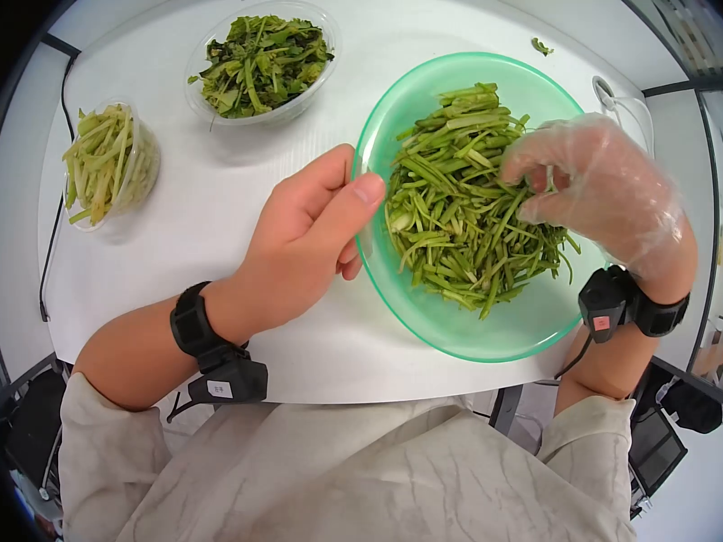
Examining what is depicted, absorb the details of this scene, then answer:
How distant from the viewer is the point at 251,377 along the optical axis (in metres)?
0.176

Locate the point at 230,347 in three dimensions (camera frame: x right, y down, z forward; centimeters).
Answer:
(-10.0, 5.6, 18.7)

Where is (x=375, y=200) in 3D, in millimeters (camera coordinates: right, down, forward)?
(7, -37, 143)

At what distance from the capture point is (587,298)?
0.454 feet

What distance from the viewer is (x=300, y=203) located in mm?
151

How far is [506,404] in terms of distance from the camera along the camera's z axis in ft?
1.257

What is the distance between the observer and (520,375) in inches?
10.82

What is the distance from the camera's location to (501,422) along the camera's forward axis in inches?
15.33

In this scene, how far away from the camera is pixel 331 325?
0.245 m

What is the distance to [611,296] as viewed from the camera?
0.127 m

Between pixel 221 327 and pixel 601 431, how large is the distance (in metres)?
0.342

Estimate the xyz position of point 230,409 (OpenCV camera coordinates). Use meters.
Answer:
(-0.150, 0.151, 0.258)

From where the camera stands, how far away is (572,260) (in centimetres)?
20.6
